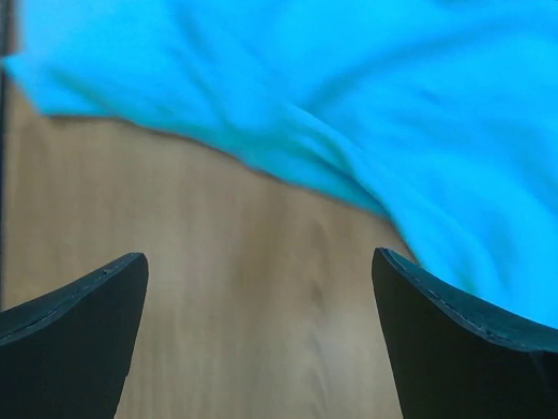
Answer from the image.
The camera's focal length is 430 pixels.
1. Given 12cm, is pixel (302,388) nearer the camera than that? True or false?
False.
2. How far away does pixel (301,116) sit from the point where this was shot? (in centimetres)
23.9cm.
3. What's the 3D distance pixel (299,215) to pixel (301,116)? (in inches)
2.3in.
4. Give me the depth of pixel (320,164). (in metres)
0.244m.
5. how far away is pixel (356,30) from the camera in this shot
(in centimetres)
24.3cm.
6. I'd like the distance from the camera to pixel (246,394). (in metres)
0.254m.
